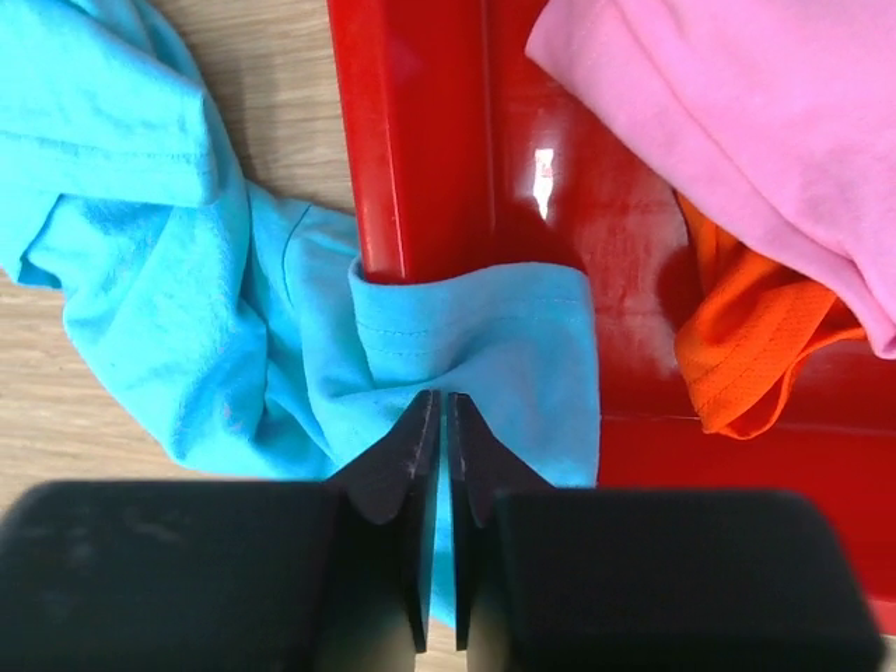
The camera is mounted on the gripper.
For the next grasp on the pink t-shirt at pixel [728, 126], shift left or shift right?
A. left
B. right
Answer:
B
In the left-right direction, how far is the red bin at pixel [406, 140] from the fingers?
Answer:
Left by 0.3 inches
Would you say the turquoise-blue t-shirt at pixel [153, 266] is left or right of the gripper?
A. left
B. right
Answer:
A
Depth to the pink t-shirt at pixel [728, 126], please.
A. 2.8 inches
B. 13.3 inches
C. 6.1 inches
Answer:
C
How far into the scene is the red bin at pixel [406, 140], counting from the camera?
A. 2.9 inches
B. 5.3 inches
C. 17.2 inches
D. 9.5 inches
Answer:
B
